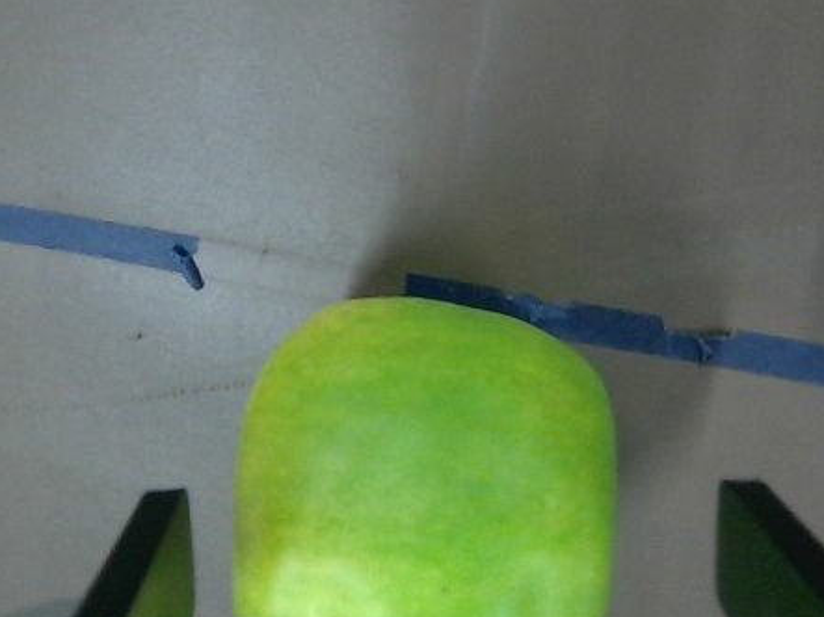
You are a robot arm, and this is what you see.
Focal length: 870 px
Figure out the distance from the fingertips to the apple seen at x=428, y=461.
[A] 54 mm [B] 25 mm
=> [B]
